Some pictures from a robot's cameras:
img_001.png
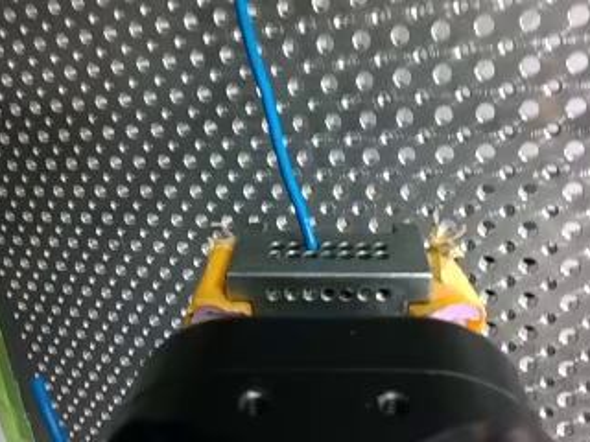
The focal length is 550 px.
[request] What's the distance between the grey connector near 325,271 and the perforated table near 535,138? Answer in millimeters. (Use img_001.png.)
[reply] 184 millimeters
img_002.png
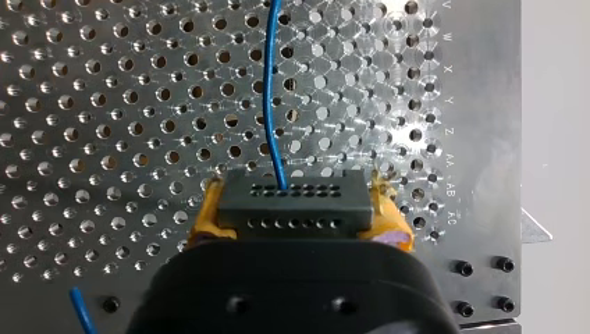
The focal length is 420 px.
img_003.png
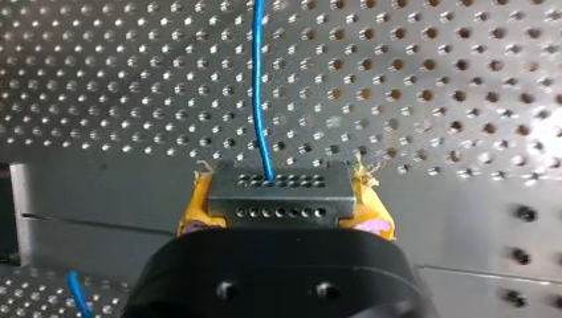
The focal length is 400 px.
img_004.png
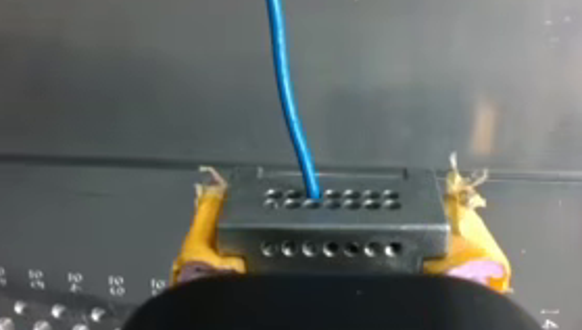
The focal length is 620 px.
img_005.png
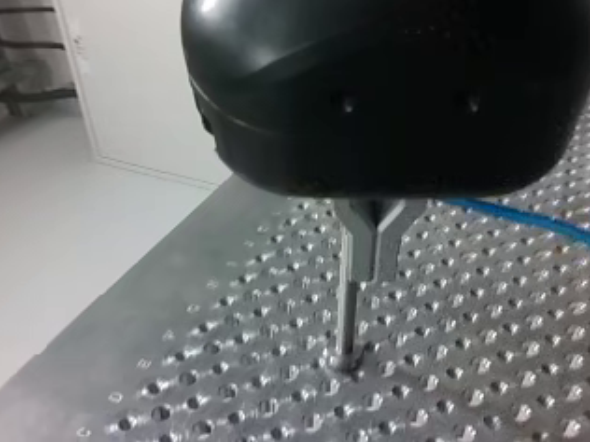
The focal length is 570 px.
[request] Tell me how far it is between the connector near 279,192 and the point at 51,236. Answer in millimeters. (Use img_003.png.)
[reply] 330 millimeters
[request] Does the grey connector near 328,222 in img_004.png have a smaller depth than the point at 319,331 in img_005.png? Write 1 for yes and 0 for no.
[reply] 1
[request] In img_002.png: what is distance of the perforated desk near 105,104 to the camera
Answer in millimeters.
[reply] 262 millimeters
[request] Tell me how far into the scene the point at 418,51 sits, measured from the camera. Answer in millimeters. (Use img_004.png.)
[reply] 220 millimeters
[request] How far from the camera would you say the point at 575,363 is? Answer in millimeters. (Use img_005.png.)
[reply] 266 millimeters
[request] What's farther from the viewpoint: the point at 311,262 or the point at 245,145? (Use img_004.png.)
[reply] the point at 245,145
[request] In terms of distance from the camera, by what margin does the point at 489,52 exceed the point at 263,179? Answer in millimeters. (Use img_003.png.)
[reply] 127 millimeters
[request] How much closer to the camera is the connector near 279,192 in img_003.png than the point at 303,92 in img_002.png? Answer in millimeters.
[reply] 150 millimeters
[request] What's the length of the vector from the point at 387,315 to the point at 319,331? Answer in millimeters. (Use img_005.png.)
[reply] 37 millimeters
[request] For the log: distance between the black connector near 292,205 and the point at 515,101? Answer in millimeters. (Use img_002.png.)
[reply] 226 millimeters
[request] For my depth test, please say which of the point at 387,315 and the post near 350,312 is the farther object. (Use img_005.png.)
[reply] the point at 387,315
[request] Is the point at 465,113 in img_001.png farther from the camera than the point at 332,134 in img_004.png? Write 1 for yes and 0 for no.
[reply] 1
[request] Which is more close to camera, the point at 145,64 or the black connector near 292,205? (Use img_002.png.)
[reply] the black connector near 292,205
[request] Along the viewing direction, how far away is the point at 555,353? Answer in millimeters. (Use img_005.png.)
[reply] 267 millimeters
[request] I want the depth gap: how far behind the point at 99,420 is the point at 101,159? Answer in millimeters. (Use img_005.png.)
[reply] 1559 millimeters
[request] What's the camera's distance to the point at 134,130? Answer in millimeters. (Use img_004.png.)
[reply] 258 millimeters
